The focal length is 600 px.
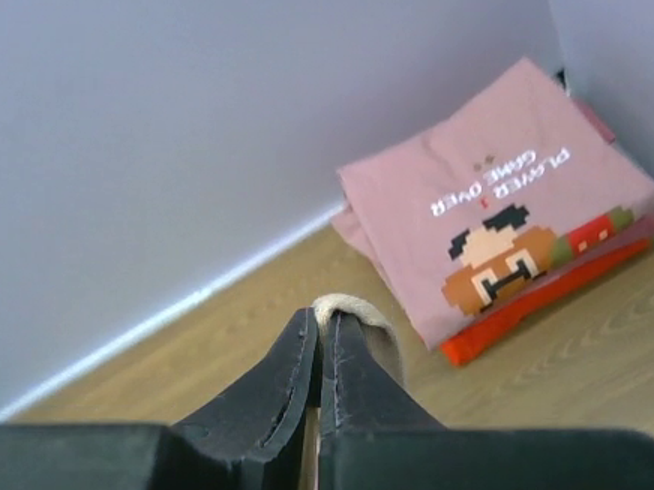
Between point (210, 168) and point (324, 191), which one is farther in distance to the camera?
point (324, 191)

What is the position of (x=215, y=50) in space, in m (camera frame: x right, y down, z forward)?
(-0.108, -0.189, 0.578)

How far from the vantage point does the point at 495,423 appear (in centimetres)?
55.2

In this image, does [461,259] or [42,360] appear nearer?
[461,259]

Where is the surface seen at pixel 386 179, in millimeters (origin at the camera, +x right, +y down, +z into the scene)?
(63, -70, 628)

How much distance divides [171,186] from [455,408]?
392 mm

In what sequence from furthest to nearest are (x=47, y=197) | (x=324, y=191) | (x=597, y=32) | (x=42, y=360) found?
(x=42, y=360) > (x=324, y=191) > (x=47, y=197) > (x=597, y=32)

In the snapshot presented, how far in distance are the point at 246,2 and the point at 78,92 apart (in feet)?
0.591

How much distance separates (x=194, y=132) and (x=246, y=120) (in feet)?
0.189

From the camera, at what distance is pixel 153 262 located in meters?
0.759

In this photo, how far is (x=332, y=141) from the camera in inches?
27.84

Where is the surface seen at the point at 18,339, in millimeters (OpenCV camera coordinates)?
(-401, 123, 780)

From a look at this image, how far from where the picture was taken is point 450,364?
1.974 feet

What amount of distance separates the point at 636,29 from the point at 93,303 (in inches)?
27.11

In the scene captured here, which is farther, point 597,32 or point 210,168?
point 210,168

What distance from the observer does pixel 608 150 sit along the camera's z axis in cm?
53.2

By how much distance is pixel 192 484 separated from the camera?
0.039 m

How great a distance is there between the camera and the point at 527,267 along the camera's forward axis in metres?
0.508

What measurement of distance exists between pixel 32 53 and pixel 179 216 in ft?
0.813

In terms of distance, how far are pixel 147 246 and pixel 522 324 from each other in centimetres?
44.7

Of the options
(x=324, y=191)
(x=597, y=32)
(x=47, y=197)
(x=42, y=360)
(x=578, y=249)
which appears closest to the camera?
(x=578, y=249)

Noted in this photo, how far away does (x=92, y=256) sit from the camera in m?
0.718

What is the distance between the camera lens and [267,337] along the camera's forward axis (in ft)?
2.388
